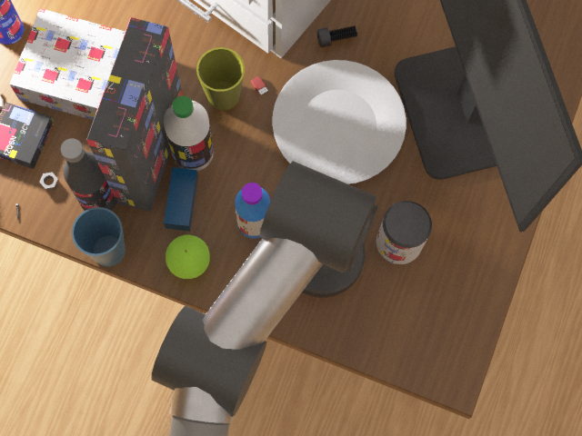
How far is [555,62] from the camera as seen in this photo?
1.718 meters

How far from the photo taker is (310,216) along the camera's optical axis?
1.176m

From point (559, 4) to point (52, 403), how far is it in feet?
4.330

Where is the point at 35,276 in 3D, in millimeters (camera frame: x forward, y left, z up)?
(2267, 572, -131)

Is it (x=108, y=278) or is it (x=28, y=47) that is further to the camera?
(x=108, y=278)

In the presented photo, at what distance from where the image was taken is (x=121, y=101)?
1.378 metres

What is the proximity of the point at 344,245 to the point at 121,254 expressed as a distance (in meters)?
0.519

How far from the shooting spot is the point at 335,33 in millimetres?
1701

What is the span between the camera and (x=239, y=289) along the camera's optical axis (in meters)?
1.213

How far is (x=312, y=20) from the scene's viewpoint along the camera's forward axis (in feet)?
5.663

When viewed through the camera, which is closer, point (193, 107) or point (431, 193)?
point (193, 107)

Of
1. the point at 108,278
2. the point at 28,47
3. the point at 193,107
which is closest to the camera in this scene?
the point at 193,107

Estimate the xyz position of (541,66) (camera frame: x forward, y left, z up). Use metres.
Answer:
(1.261, -0.311, 0.188)

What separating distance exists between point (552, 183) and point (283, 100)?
518 mm

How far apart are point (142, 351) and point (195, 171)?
28.65 inches

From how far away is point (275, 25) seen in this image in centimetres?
161.4

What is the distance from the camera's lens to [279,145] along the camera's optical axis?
1.646 meters

